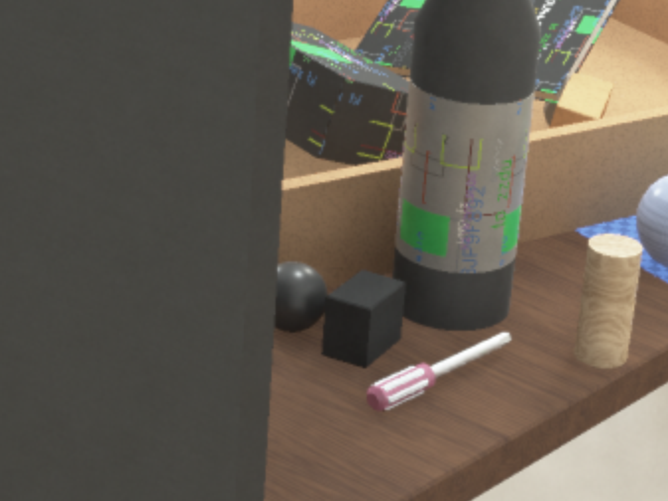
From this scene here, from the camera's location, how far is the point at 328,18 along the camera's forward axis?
172.4 centimetres

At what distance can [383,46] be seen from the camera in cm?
161.9

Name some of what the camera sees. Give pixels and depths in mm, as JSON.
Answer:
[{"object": "block", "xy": [363, 317], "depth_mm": 1202}, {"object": "bottle", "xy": [470, 111], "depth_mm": 1207}, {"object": "screwdriver", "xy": [425, 375], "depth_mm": 1184}]

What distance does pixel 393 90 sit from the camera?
1.430 metres

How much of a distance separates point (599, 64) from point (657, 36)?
0.100 m

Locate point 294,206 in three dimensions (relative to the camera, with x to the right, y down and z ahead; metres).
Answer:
(-0.024, -0.027, 1.270)

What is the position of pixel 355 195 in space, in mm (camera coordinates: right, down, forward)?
(14, -35, 1294)

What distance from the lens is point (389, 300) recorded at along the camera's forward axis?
1.218 meters

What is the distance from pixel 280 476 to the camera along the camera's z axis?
1099 millimetres

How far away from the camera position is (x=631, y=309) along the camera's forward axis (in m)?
1.226

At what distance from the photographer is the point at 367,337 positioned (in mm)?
1205

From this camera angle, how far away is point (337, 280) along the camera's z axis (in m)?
1.314
